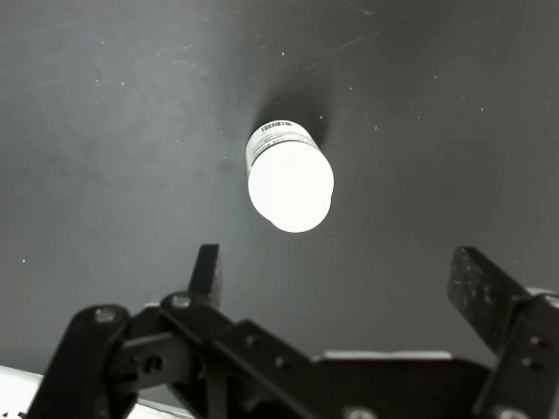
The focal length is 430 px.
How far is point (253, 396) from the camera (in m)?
0.09
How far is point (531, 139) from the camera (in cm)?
35.7
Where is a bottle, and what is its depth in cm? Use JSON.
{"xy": [291, 183], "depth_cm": 26.2}
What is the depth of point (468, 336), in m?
0.45
